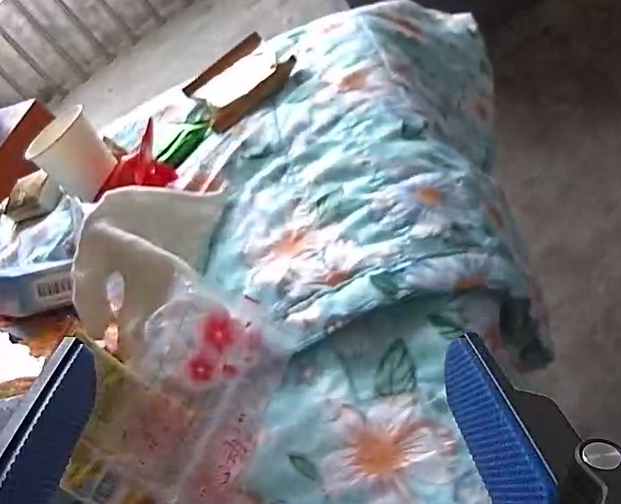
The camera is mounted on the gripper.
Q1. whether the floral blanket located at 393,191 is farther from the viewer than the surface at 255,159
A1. no

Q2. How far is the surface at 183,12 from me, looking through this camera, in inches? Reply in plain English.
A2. The estimated depth of the surface at 183,12 from the camera is 84.4 inches.

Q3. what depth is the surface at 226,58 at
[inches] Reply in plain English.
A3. Seen from the camera, the surface at 226,58 lies at a depth of 20.2 inches.

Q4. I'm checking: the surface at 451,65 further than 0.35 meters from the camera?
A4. yes

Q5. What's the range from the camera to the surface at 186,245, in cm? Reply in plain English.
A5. The estimated depth of the surface at 186,245 from the camera is 37.1 centimeters.

